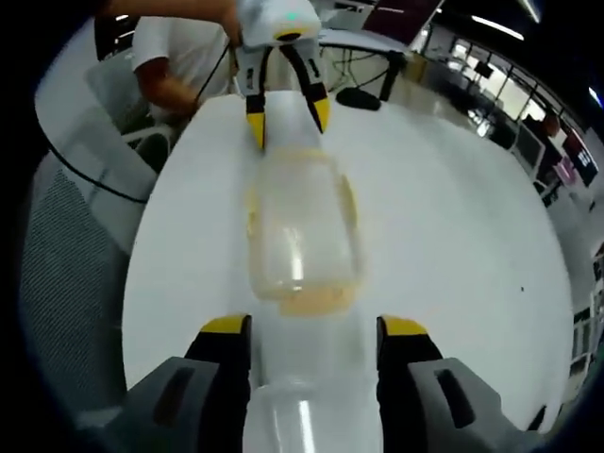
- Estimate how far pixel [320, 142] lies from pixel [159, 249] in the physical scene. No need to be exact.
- approx. 10 inches
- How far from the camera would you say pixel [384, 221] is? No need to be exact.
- approx. 9 inches
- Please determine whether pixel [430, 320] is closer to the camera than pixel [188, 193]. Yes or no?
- yes
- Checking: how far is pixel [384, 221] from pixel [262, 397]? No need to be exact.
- approx. 9 inches
